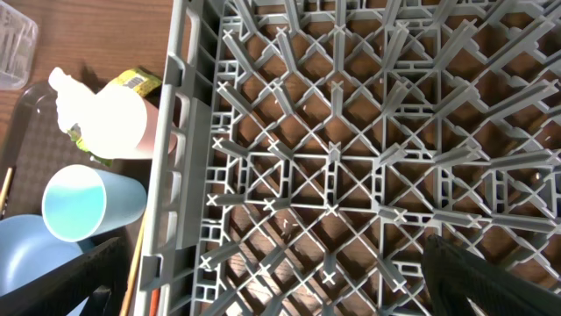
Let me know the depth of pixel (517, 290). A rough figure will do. 6 cm.
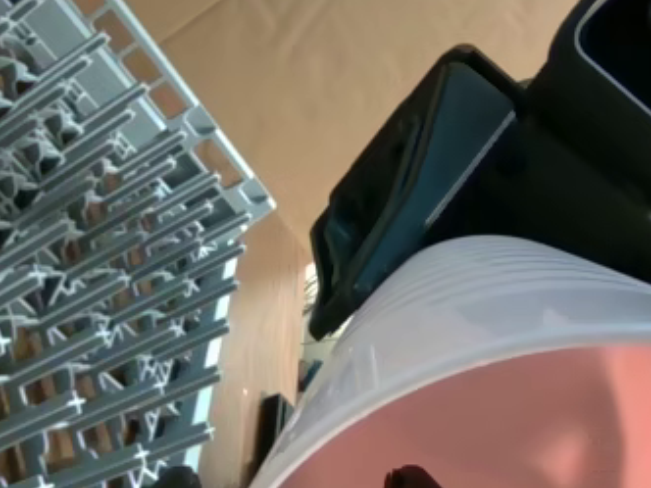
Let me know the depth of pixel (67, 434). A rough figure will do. 42 cm.
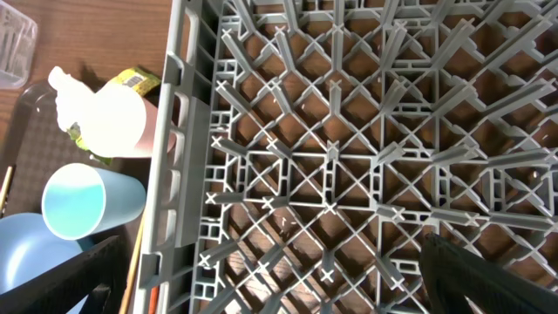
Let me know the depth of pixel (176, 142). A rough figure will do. 30 cm.
